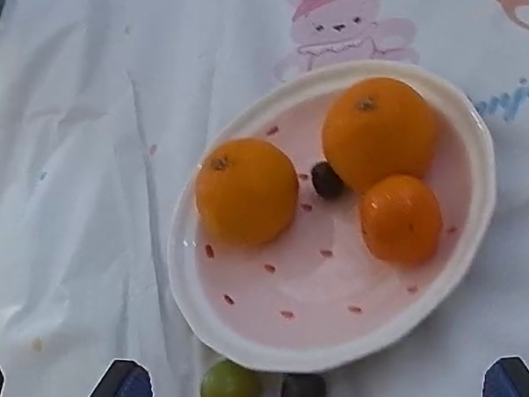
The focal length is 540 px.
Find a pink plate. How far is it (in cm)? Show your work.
Location: (306, 301)
Edge pixels: (195, 332), (468, 101)
Size in pixels = sqrt((468 - 195)^2 + (332 - 101)^2) = 358 px
Real size: about 19.5 cm
Distance from the camera = focal length * real size / size in pixels = 540 * 19.5 / 358 = 29.4 cm
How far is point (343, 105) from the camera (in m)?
0.285
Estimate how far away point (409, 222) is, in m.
0.254
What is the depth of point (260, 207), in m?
0.298
